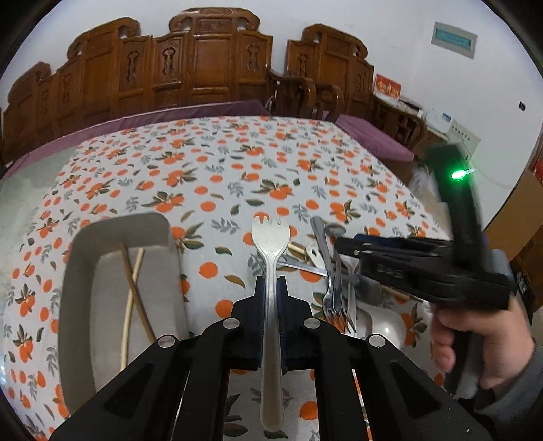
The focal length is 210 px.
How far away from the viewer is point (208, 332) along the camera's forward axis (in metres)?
0.069

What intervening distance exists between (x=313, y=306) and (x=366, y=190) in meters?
0.279

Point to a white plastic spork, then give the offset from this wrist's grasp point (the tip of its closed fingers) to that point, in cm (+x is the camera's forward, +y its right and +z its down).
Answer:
(266, 233), offset (1.9, -0.3, -3.3)

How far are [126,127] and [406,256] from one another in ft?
3.590

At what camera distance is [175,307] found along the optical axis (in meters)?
0.183

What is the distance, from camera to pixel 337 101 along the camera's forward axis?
0.675m

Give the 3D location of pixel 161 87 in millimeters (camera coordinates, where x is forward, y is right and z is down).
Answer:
(834, -606, -797)

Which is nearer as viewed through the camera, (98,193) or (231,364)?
(231,364)

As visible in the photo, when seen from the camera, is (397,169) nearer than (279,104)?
No

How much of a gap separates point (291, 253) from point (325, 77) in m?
1.377

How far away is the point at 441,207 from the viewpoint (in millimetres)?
1325

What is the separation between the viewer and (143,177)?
0.310m

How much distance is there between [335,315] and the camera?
203mm

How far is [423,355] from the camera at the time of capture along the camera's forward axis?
0.173m

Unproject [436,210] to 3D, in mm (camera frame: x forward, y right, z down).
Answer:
(1368, 1423, -172)

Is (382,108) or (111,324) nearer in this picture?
(111,324)

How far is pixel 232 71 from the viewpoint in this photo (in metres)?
0.919

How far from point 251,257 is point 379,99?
1.548 m

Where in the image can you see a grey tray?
(81, 271)
